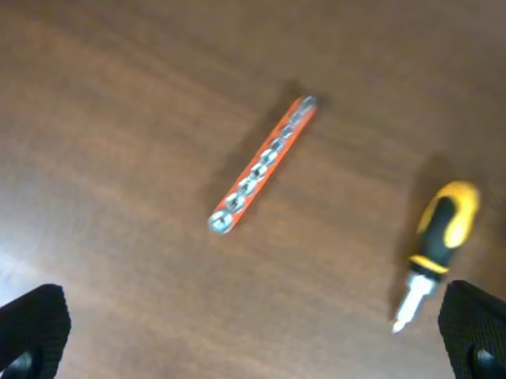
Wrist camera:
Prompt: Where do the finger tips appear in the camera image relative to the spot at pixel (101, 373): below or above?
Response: Above

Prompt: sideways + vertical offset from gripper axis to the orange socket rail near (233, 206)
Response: 17 millimeters to the left, 82 millimeters down

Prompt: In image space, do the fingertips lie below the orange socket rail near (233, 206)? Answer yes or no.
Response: Yes

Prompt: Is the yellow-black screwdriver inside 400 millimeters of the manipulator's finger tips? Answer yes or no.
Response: Yes

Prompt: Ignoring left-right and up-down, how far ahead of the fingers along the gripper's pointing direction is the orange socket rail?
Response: 174 millimeters

